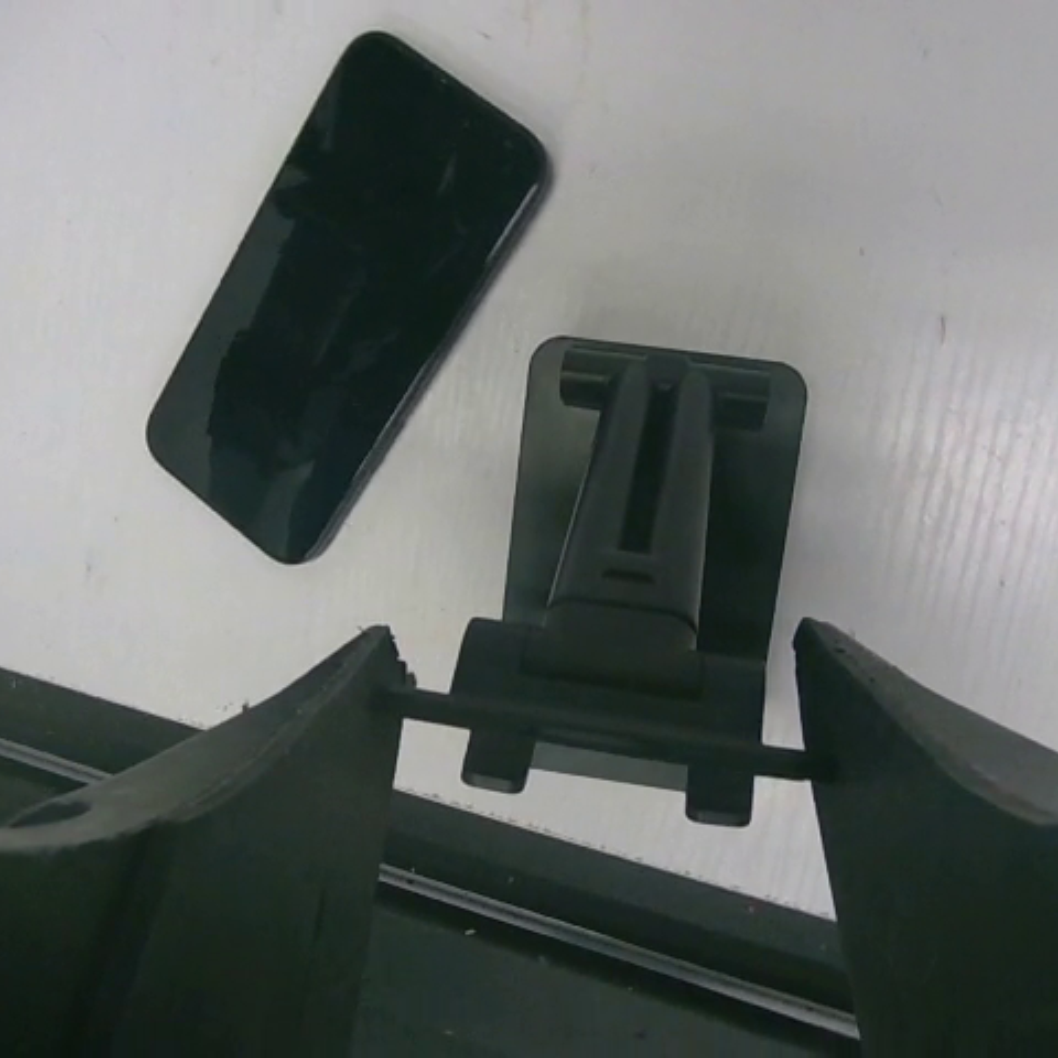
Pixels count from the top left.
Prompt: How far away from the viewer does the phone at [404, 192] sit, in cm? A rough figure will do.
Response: 24 cm

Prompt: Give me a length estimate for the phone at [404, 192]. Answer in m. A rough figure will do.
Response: 0.15 m

